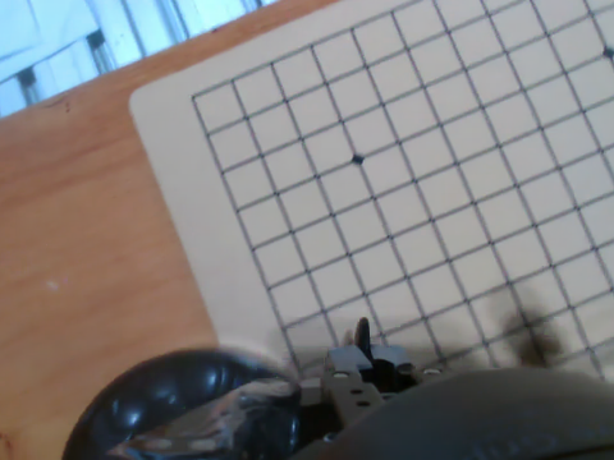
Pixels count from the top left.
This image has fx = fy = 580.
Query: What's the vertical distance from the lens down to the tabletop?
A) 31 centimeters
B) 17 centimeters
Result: A
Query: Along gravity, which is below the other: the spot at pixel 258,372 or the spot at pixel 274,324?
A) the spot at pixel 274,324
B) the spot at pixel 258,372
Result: A
